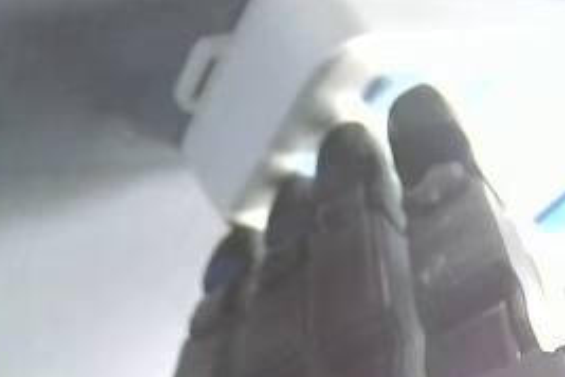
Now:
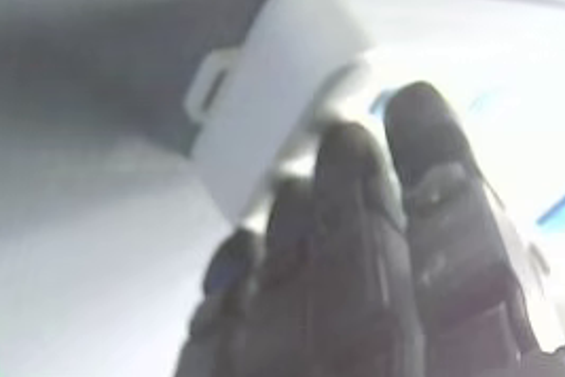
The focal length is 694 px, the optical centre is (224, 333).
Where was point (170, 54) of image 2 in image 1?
[158, 38]
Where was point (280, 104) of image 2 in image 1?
[272, 91]
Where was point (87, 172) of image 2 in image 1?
[74, 162]
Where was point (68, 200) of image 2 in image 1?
[55, 190]
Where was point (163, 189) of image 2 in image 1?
[153, 181]
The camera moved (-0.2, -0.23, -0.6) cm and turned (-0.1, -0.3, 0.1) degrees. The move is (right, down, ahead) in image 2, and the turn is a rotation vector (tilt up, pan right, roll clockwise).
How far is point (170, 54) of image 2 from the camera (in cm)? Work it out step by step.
Same point in image 1: (158, 38)
Lens distortion: small
Corrected for the turn = (158, 38) rotated by (0.1, 0.3, -0.1) degrees = (161, 37)
Parallax in y = 37 - 54 = -17 px
Pixels from centre = 37 - 333 = -296 px
Depth = (focal length * move down - pixels from centre * move ahead) / parallax = (694 * (-0.23) - (-296) * (-0.6)) / (-17) = (-159.62 - 177.6) / (-17) = -337.22 / (-17) = 19.8 cm
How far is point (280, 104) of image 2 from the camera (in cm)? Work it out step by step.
Same point in image 1: (272, 91)
Lens distortion: small
Corrected for the turn = (272, 91) rotated by (0.1, 0.3, -0.1) degrees = (275, 89)
Parallax in y = 89 - 104 = -15 px
Pixels from centre = 89 - 333 = -244 px
Depth = (focal length * move down - pixels from centre * move ahead) / parallax = (694 * (-0.23) - (-244) * (-0.6)) / (-15) = (-159.62 - 146.4) / (-15) = -306.02 / (-15) = 20.4 cm
